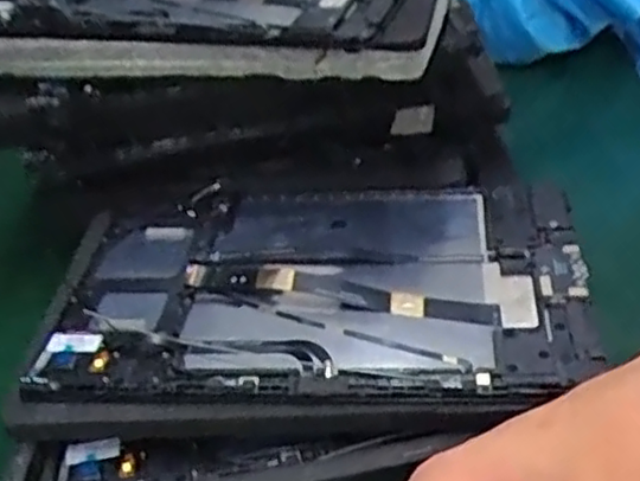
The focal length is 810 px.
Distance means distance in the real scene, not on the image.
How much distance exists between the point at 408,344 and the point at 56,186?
22.3cm

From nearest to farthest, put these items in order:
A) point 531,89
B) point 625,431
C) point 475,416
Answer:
point 625,431, point 475,416, point 531,89

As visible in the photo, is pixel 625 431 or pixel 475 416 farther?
pixel 475 416

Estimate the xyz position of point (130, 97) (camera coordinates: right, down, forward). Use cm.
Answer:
(-9.6, -7.3, 42.3)

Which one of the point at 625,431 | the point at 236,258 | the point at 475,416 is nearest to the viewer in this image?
the point at 625,431

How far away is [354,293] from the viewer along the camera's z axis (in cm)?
36.9

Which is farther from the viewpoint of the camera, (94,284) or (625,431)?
(94,284)

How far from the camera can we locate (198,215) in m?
0.428

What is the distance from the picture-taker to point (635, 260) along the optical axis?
0.724 m

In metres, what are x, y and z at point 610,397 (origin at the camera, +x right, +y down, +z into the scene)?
(0.094, 0.051, 0.255)

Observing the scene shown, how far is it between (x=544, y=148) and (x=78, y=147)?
406mm

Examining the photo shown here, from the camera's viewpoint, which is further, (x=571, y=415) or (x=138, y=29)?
(x=138, y=29)

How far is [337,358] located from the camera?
1.108 feet

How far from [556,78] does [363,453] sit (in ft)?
1.469

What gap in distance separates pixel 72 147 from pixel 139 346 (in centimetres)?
12.8

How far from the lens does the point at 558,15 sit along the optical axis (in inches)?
24.13

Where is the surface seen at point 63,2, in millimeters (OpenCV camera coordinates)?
(-136, -126, 445)

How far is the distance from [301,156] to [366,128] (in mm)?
40

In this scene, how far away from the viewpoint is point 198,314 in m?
0.373

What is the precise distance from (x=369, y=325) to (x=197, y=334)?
0.250 feet

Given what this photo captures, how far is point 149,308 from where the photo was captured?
0.376 meters

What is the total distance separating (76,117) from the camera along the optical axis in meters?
0.423

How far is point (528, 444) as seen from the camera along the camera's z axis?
0.254 metres
